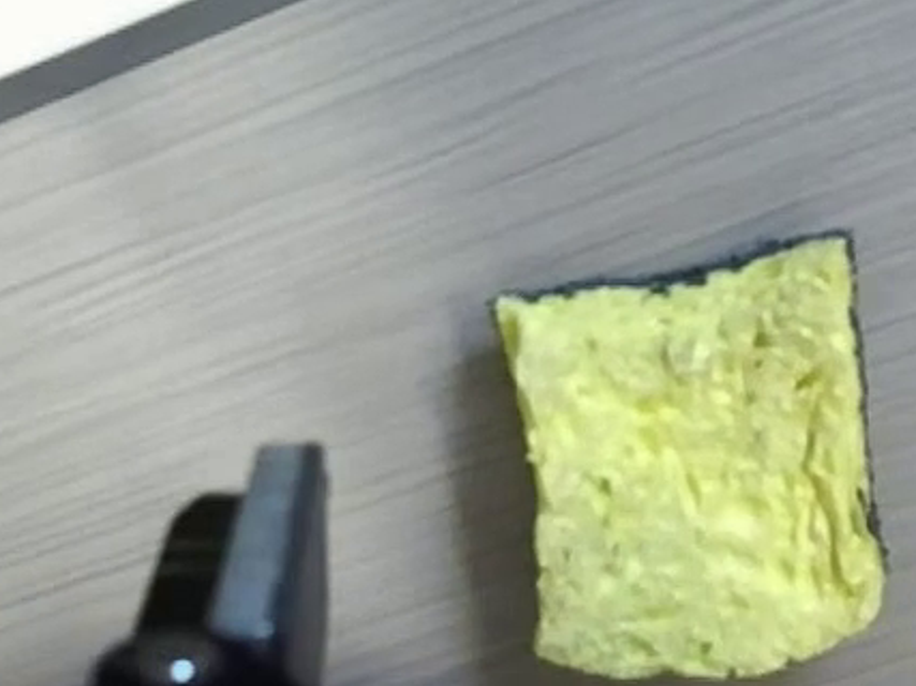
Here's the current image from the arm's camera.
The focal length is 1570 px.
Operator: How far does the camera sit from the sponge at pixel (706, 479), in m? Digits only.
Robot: 0.235
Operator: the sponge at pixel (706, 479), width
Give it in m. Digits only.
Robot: 0.049
